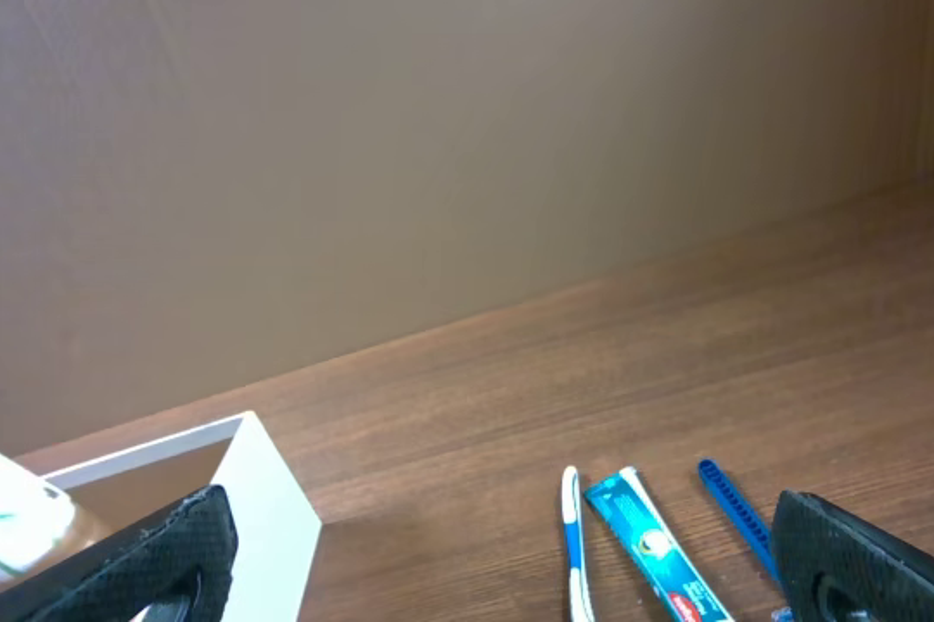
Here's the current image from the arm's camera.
How far is the bottle from where the picture was taken, in centimetres? Just the number. 28.7
What lateral offset do the fingertips have to make up to be aligned with the bottle, in centimetres? 25.1 to the left
